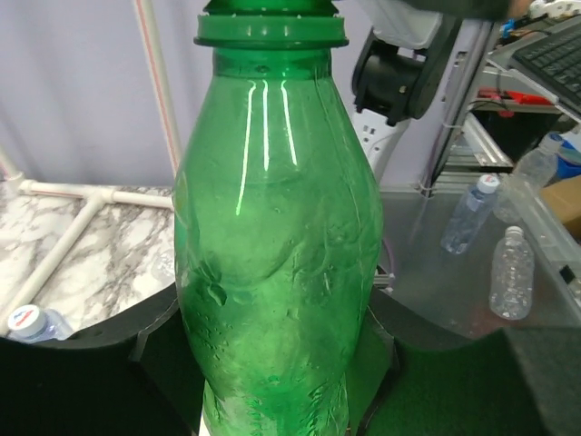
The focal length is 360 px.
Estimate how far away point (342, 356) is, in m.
0.09
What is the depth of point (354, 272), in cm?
8.4
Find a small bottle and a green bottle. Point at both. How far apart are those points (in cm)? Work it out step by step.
Small bottle: at (33, 324), depth ~ 39.2 cm
Green bottle: at (279, 220), depth ~ 7.2 cm
Gap across the image ~ 31.0 cm
Depth gap = 39.2 - 7.2 = 32.0 cm
Distance = sqrt(gap across the image**2 + depth gap**2) = sqrt(31.0**2 + 32.0**2) = 44.6 cm
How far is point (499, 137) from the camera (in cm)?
127.5
